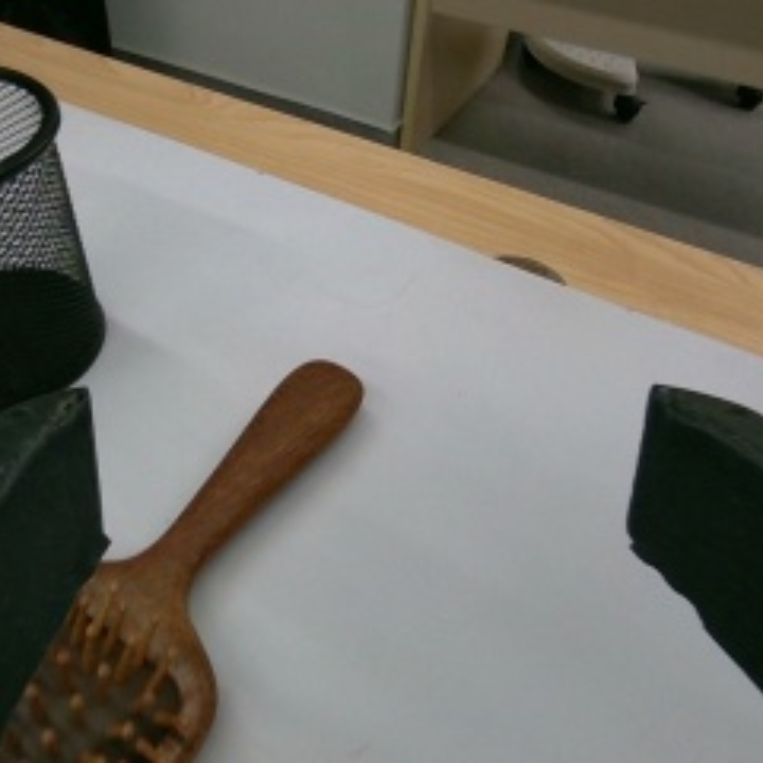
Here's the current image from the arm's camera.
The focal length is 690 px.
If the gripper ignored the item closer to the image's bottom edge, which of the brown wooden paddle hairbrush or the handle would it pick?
The handle.

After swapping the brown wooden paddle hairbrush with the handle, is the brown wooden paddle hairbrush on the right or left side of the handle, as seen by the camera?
Right.

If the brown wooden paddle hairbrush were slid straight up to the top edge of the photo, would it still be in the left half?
Yes.

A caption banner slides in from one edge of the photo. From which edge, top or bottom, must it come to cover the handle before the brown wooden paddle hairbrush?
Top.

